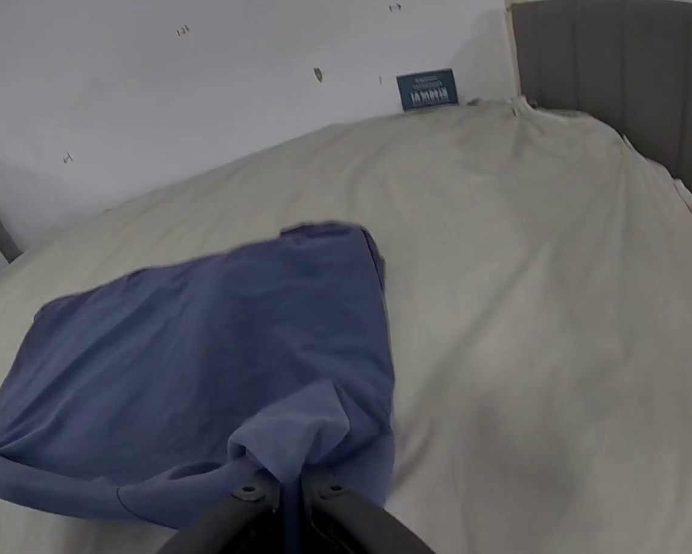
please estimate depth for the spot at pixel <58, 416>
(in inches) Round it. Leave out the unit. 8
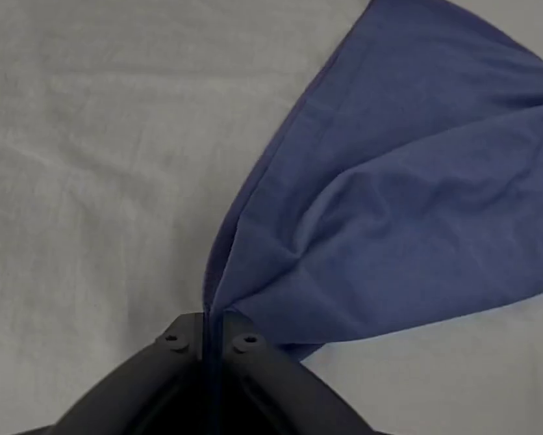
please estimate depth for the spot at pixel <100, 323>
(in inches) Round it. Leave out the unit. 6
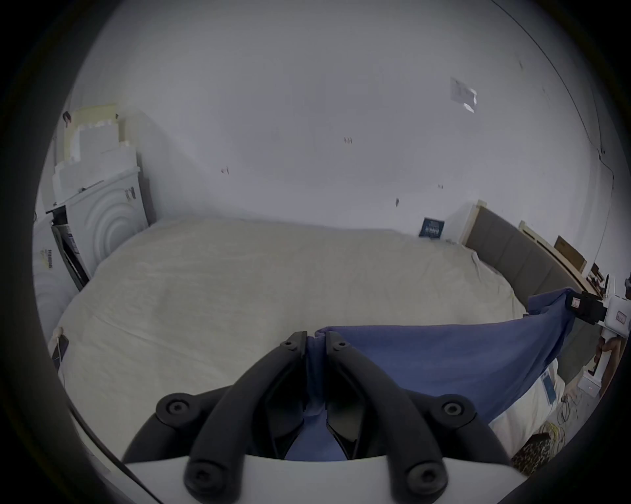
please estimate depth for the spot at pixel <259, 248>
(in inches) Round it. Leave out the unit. 29
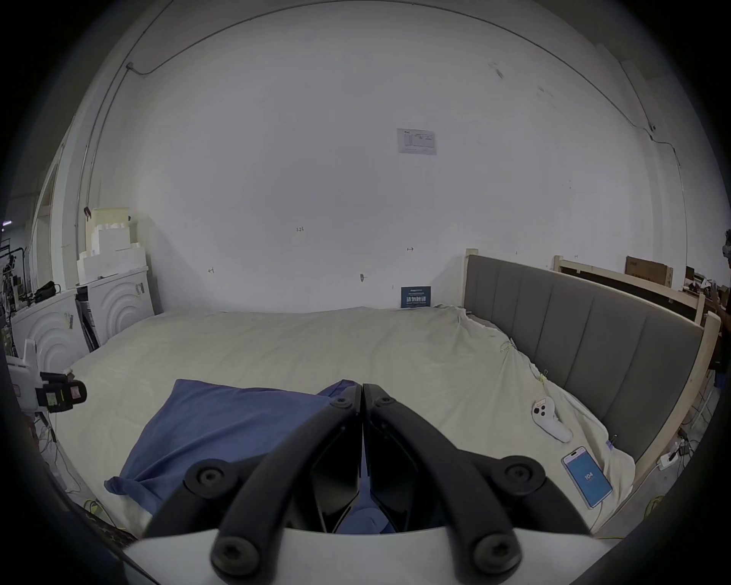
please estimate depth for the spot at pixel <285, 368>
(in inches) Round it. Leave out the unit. 25
